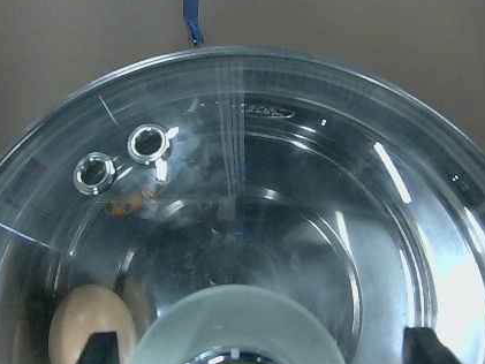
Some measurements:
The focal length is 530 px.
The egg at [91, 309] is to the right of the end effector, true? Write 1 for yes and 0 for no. 0
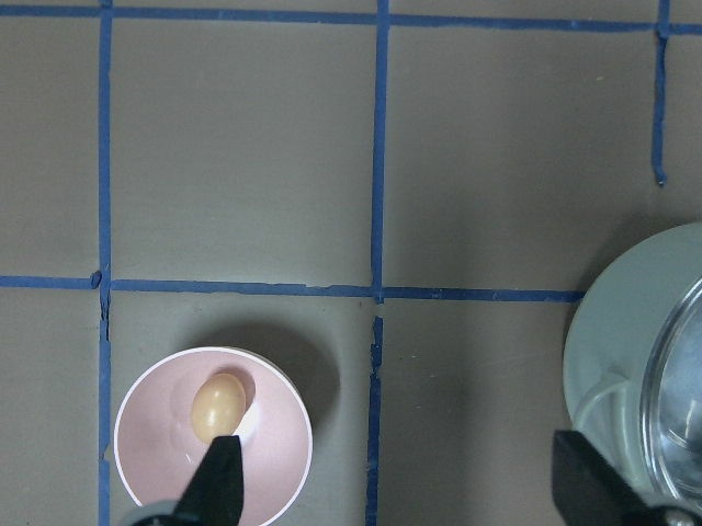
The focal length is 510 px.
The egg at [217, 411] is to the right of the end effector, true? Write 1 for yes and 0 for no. 0
